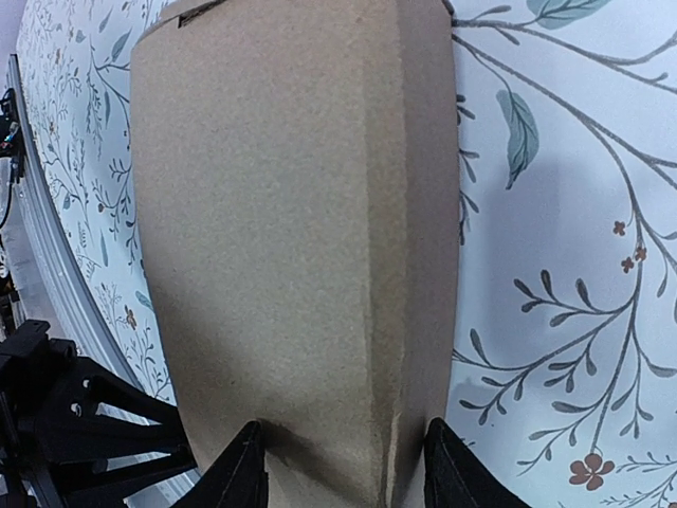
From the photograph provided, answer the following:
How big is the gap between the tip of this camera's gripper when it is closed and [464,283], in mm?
59

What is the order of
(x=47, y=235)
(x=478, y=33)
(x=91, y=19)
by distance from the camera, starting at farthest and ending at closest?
(x=47, y=235) → (x=91, y=19) → (x=478, y=33)

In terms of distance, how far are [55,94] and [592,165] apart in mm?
430

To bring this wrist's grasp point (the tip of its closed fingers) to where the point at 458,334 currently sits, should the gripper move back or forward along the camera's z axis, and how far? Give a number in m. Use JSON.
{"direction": "forward", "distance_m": 0.018}

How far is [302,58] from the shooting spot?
0.060m

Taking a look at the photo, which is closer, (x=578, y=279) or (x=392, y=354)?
(x=392, y=354)

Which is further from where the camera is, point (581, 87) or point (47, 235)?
point (47, 235)

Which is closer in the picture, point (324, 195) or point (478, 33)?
point (324, 195)

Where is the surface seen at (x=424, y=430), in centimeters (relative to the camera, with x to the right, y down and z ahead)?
(2.3, 4.9, 8.9)

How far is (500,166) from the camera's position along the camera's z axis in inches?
3.70

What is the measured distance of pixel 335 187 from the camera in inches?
2.48

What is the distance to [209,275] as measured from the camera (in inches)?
3.41

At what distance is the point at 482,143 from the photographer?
95 millimetres

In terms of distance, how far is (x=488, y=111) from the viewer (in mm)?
92

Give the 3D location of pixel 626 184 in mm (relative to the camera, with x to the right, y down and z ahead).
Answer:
(78, -18, 76)

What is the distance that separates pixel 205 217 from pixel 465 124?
7.6cm

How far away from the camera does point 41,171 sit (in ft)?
1.077

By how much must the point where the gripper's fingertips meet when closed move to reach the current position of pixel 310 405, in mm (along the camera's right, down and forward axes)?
(-8, -17, -15)

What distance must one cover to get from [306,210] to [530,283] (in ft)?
0.233

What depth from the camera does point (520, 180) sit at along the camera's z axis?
0.301 ft

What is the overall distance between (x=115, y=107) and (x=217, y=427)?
209 millimetres

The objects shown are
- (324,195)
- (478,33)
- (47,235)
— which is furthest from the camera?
(47,235)

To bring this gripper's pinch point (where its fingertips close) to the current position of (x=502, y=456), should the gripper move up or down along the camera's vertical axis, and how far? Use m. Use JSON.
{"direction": "down", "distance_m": 0.024}

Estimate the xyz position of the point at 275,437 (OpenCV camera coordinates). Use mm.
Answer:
(-18, 51, 89)

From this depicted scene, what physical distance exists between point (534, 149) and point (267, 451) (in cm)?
11.5

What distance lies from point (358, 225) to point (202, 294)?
0.166 feet

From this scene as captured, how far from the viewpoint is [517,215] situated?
9.4cm
